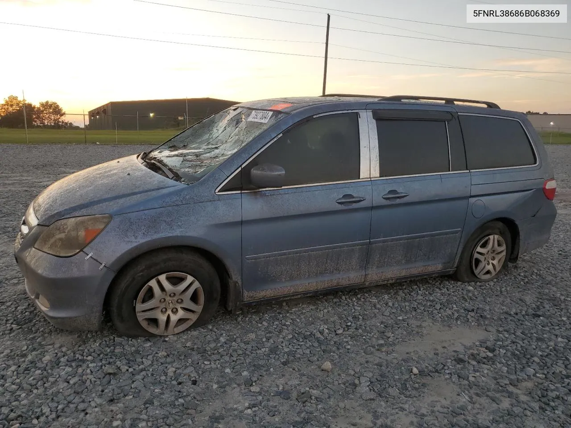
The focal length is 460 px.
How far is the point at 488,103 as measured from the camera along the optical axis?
4.85 m

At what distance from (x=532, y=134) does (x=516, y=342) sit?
2.37 m

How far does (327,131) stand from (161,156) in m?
1.57

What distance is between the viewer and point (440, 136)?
434 cm

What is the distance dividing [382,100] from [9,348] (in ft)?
11.7

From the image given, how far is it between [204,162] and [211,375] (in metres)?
1.62

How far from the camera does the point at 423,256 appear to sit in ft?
14.2

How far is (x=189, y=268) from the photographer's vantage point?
337cm

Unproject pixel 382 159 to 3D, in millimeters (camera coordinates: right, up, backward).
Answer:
(827, 464, -3975)

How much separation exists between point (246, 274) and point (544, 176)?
341 centimetres

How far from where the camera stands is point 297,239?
366 centimetres

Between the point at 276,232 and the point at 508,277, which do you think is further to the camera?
the point at 508,277

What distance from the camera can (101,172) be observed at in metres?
4.02

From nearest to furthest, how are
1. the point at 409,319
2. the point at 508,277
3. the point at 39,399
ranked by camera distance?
the point at 39,399
the point at 409,319
the point at 508,277

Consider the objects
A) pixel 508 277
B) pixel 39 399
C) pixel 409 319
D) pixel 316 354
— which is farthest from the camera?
pixel 508 277

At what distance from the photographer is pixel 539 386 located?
10.0ft

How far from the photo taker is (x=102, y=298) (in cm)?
320

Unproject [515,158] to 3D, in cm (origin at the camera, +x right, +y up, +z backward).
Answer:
(235, 57, -475)

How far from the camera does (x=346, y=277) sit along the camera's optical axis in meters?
4.00

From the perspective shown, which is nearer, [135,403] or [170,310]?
[135,403]

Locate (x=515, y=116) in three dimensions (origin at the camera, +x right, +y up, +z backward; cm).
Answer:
(241, 103, -487)

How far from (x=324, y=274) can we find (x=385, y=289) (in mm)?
989
